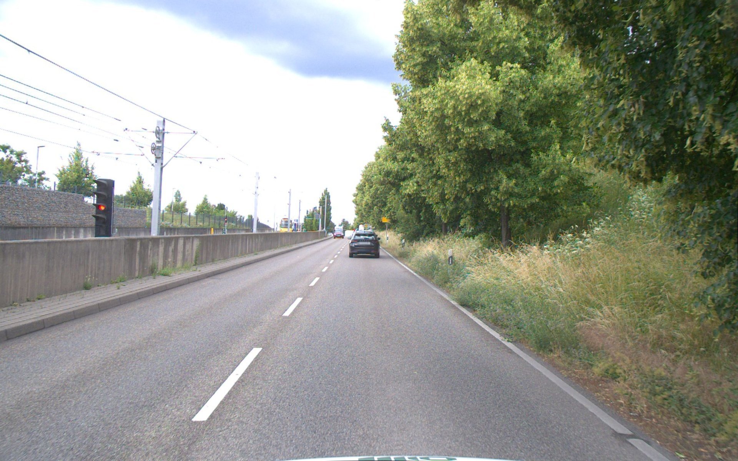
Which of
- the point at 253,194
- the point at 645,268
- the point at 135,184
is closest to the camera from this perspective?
the point at 645,268

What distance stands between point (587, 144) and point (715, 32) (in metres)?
1.81

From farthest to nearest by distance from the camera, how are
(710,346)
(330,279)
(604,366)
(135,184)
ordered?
(135,184) → (330,279) → (710,346) → (604,366)

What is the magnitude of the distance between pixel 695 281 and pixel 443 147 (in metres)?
10.2

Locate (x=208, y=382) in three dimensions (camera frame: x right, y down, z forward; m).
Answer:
(-1.69, 1.51, 6.28)

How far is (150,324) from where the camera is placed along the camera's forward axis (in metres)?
10.0

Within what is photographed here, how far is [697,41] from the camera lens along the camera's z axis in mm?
4484

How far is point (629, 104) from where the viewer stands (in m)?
5.18

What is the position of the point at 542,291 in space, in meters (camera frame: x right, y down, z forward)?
(2.73, 1.01, 10.11)

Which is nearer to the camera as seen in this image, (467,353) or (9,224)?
(467,353)

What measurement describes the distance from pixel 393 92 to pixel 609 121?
29135 mm

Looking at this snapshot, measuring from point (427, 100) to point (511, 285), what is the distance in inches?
239

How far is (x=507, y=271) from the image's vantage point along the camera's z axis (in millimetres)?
13004

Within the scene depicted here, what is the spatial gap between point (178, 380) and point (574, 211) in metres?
12.8

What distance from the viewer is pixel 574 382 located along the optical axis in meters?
6.50

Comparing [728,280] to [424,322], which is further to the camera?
[424,322]

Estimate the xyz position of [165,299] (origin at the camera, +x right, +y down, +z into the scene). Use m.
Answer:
(-4.55, 1.51, 13.48)

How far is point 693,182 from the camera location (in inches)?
252

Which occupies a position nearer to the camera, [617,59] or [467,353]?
[617,59]

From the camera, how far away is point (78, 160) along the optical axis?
170 feet

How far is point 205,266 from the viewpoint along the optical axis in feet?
71.6

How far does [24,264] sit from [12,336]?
8.22 feet

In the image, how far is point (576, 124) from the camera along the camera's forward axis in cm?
625
